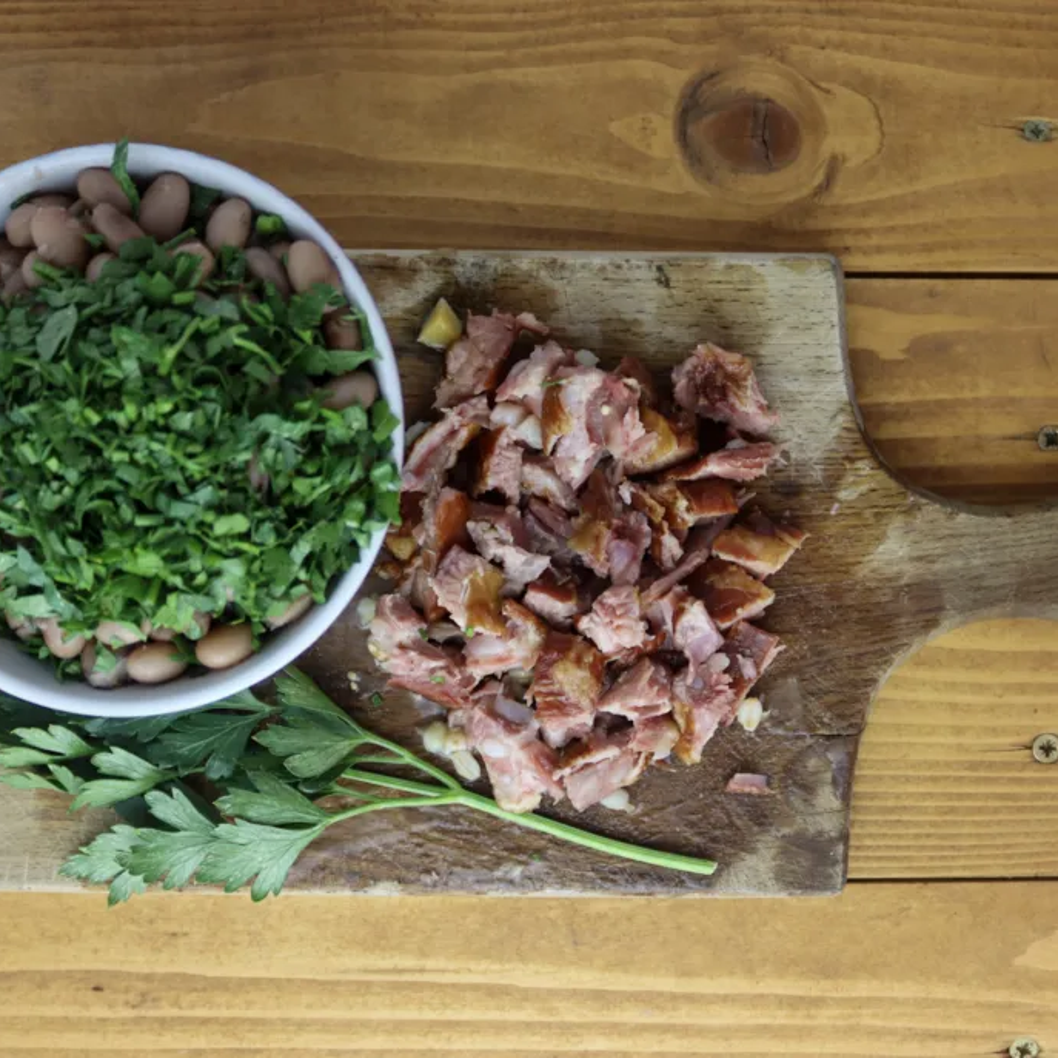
### Next: overall length of the diced ham piece seen at [510, 755].
1. 3.8 cm
2. 1.3 cm
3. 2.2 cm
4. 6.4 cm
1. 3.8 cm

### Measure the diced ham piece seen at [510, 755] to the chopped meat pile seen at [584, 558], straight line.
1. 6.9 cm
2. 3.3 cm
1. 6.9 cm

### Tell me how wide the chopped meat pile seen at [584, 558] is.
1. 21.6 cm
2. 12.6 cm
2. 12.6 cm

### How wide is the diced ham piece seen at [510, 755], so I know how far to open the claw?
2.2 cm

### Estimate the camera's range to the chopped meat pile seen at [584, 558].
1. 33.5 cm
2. 52.4 cm
2. 52.4 cm

